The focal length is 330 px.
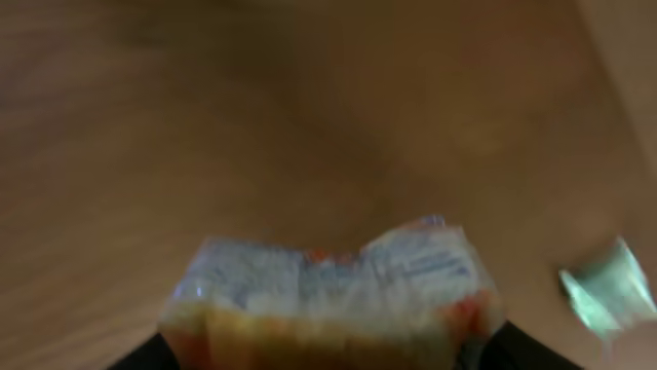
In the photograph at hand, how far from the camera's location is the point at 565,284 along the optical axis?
42.6cm

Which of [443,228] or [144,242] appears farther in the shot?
[443,228]

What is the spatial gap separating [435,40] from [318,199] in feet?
0.800

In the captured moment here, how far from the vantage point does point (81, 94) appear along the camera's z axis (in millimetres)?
303

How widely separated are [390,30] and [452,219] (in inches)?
9.20

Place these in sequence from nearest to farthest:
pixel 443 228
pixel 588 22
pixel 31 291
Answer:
pixel 31 291 → pixel 443 228 → pixel 588 22

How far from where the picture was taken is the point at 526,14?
1.455 feet

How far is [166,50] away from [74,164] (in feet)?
0.448

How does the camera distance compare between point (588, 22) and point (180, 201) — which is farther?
point (588, 22)

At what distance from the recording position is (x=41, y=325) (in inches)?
11.16

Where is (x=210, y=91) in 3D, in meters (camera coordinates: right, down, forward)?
(-0.115, -0.092, 0.333)

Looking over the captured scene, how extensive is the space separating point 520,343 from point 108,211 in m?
0.337

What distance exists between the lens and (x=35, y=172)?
0.290 metres

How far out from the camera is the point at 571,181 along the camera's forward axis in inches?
17.39

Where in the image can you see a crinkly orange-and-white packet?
(329, 283)

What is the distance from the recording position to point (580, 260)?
17.16 inches

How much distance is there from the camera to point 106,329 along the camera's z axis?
295mm

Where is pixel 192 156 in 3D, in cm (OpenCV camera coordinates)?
(-13.0, -2.6, 32.4)
